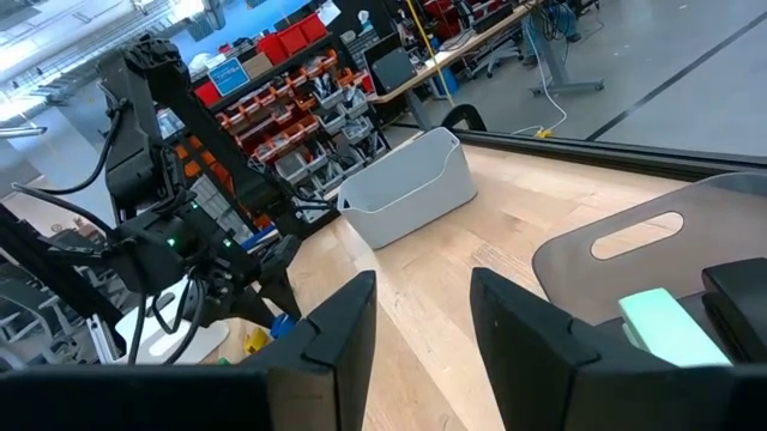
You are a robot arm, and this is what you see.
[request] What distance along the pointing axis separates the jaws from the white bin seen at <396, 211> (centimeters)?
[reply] 41.1 cm
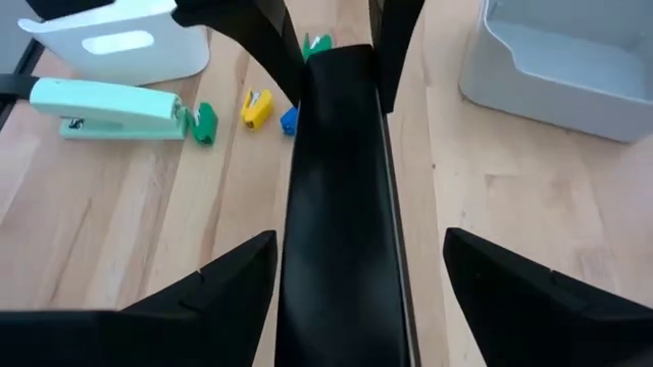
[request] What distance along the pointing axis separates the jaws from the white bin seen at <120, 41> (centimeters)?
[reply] 22.1 cm
